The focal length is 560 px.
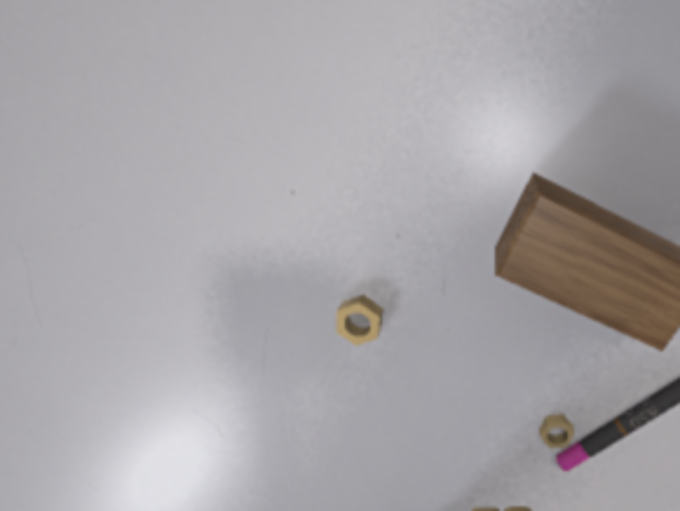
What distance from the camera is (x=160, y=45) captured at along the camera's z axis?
0.211 meters

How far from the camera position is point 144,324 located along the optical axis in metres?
0.250

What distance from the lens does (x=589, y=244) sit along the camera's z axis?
163 millimetres

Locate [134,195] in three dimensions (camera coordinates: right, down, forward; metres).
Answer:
(-0.068, -0.019, 0.231)

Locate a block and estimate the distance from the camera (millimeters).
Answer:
[599,263], 164 millimeters

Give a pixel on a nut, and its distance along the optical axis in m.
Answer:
[556,439], 0.217 m

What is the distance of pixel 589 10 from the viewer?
172 millimetres

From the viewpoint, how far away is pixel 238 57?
205 mm

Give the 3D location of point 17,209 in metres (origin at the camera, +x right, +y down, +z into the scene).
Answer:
(-0.110, -0.013, 0.245)

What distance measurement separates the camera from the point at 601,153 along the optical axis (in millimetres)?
182

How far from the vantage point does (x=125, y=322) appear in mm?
251

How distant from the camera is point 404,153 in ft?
0.658
